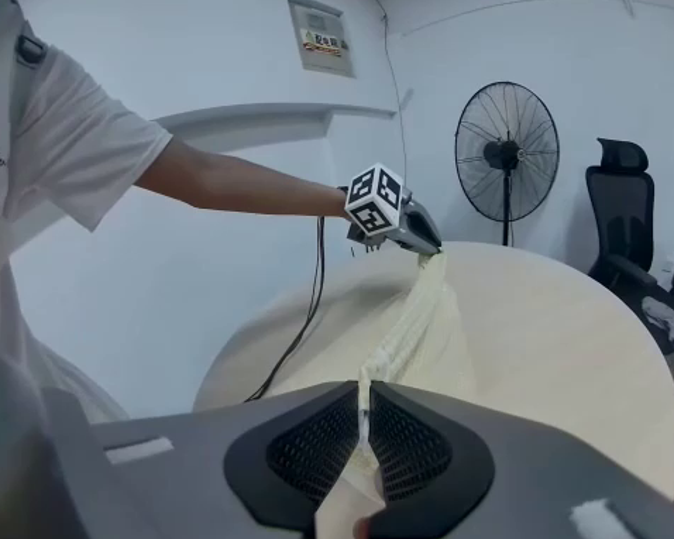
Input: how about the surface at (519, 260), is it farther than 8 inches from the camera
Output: yes
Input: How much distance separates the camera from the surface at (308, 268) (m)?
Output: 1.287 meters
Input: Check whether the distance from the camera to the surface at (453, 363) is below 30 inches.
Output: yes
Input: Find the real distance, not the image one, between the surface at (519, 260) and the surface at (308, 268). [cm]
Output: 106.4 centimeters
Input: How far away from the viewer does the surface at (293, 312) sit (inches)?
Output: 23.7 inches
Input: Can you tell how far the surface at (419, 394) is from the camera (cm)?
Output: 8.2 centimeters
